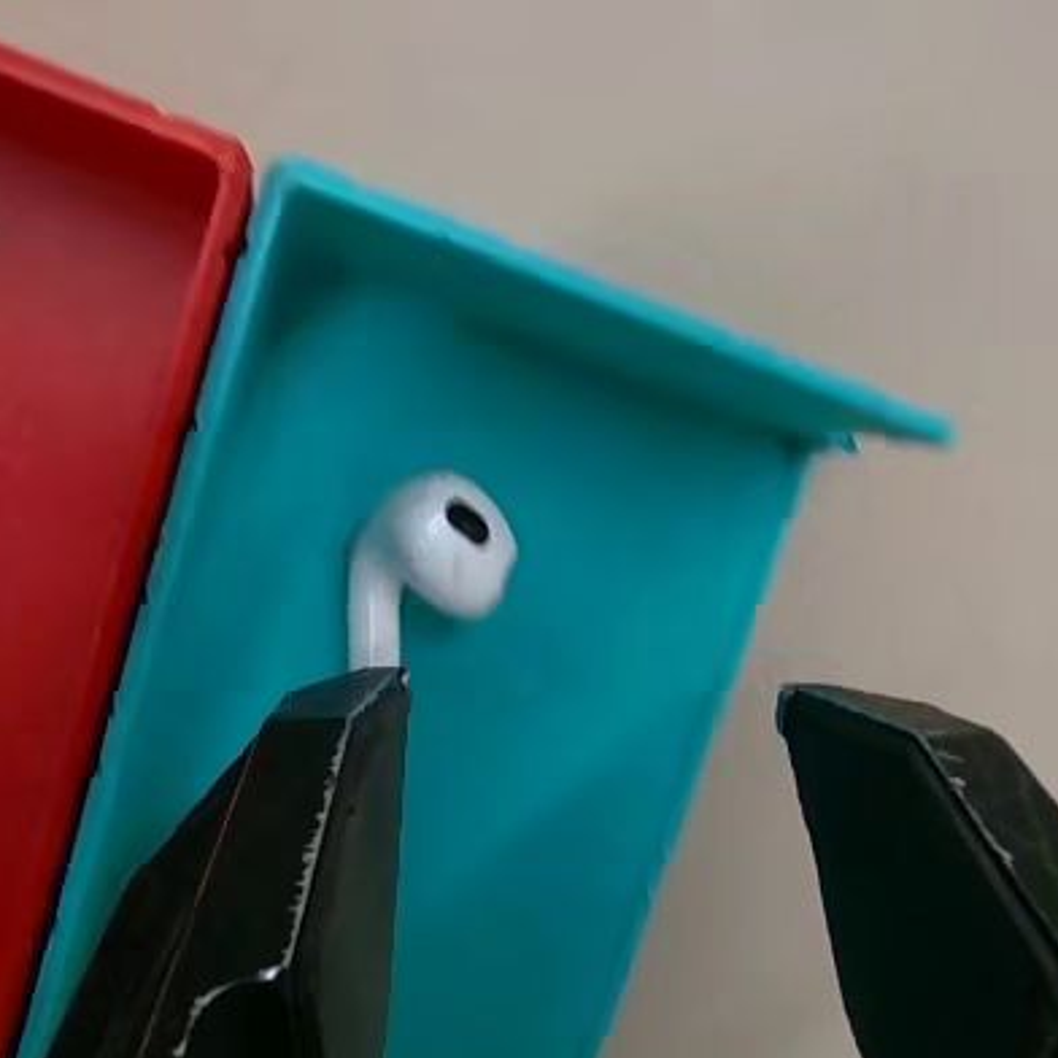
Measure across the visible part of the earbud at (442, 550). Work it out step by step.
Real size ≈ 2.1 cm
Endpoints: (346, 604), (503, 518)
Size in pixels = √((503 − 346)² + (604 − 518)²) = 179 px
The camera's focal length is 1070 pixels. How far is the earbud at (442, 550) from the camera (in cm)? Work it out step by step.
Distance = focal length × real size / size in pixels = 1070 × 2.1 / 179 = 12.6 cm
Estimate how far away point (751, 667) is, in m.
0.140
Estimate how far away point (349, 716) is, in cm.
8.4
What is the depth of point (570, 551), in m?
0.132
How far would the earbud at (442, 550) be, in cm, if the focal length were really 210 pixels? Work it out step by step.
Distance = focal length × real size / size in pixels = 210 × 2.1 / 179 = 2.5 cm
